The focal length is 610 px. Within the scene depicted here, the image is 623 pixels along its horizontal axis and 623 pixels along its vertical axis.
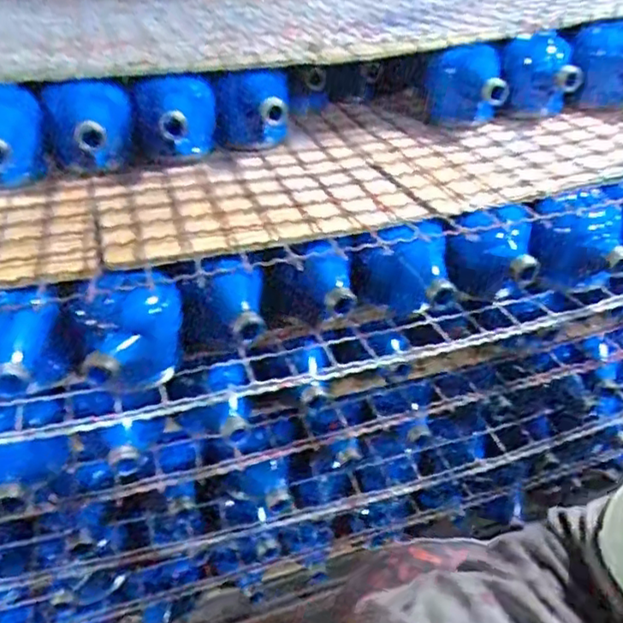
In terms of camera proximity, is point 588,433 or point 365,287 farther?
point 588,433

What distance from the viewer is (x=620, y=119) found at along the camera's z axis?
2.310 feet

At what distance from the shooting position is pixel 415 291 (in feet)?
1.813

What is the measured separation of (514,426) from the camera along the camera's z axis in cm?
72.4

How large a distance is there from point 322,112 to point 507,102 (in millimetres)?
207

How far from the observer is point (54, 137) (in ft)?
1.885

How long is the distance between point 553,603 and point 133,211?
16.90 inches

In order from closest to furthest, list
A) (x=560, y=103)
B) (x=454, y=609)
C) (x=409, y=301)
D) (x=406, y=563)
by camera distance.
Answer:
(x=454, y=609) < (x=406, y=563) < (x=409, y=301) < (x=560, y=103)

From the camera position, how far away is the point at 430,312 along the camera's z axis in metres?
0.566

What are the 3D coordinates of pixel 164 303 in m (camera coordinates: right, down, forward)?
(-0.117, -0.006, 0.482)

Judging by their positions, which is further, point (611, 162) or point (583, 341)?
point (583, 341)

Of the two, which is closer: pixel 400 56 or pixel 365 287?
pixel 365 287

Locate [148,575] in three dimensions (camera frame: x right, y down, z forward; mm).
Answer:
(-178, 289, 665)

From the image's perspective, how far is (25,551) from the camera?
0.584 m

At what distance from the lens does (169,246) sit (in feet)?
1.580

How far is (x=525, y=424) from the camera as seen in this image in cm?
72.2

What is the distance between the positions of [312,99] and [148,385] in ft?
1.228

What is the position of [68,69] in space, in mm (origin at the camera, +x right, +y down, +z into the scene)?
(-214, -212, 534)

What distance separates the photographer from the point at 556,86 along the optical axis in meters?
0.688

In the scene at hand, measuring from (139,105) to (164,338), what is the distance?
9.01 inches

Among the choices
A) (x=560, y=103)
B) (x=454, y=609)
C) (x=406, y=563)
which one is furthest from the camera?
(x=560, y=103)

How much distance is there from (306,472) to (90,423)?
0.917 feet

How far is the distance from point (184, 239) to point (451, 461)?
0.417 m
